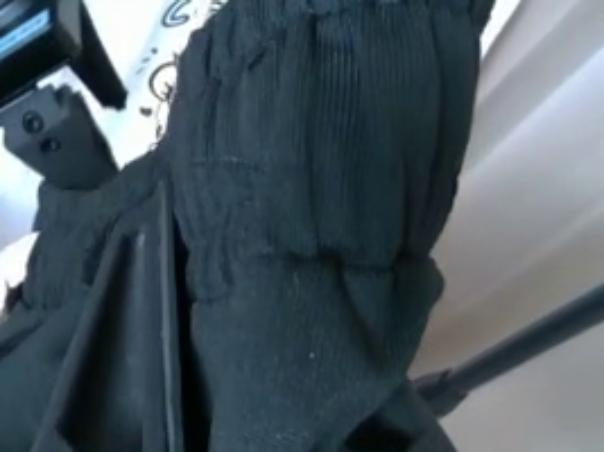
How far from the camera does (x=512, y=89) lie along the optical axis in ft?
2.619

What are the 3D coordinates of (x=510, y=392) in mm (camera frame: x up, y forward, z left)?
(-190, 885, -231)

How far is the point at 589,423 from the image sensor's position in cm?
86.2

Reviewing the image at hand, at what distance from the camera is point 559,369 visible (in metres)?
0.829

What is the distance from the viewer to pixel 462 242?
911 mm

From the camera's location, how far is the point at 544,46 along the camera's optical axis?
0.776m

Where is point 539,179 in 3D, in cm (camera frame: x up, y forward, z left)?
(4.7, 82.0, -23.9)

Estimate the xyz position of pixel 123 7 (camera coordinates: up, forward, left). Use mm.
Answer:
(202, 664, 165)

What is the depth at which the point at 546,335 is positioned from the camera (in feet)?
1.629

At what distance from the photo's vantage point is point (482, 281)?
3.057 ft

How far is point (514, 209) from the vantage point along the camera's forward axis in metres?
0.854

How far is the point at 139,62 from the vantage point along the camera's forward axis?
72.4 cm

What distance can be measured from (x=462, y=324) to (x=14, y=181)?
0.587 metres
